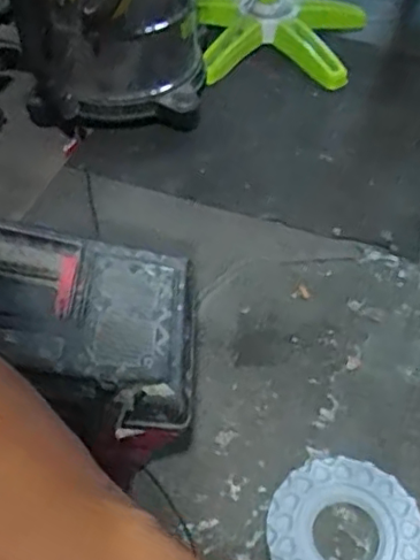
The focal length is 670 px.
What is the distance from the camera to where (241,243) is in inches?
41.14

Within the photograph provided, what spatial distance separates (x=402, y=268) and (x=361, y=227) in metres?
0.096

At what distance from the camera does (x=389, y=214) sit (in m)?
1.066

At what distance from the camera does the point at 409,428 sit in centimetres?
83.8

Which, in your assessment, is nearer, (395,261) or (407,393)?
(407,393)

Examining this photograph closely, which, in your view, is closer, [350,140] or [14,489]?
[14,489]

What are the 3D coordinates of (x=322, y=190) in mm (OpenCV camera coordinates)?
(189, -151, 1118)

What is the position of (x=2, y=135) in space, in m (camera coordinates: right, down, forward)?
(-0.385, -0.270, 1.233)

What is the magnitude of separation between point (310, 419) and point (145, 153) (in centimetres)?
57.5

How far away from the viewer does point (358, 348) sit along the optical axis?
0.921 metres

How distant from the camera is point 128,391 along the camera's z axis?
63.6 centimetres

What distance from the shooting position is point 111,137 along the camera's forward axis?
120.1 cm

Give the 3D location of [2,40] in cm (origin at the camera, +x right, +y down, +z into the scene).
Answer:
(-38.5, -44.4, 121.7)

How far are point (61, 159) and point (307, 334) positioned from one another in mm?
573

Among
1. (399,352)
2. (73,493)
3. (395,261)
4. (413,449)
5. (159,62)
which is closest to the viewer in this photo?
(73,493)

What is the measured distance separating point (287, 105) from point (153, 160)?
0.334 meters

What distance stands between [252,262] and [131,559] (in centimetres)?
74.2

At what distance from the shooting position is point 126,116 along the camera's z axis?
119.7cm

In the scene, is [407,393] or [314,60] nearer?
[407,393]

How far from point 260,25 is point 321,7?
0.173 m

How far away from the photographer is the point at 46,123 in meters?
1.212

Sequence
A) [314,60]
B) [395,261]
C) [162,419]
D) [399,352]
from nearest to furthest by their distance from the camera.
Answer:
1. [162,419]
2. [399,352]
3. [395,261]
4. [314,60]

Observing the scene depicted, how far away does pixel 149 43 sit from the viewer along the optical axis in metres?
1.156
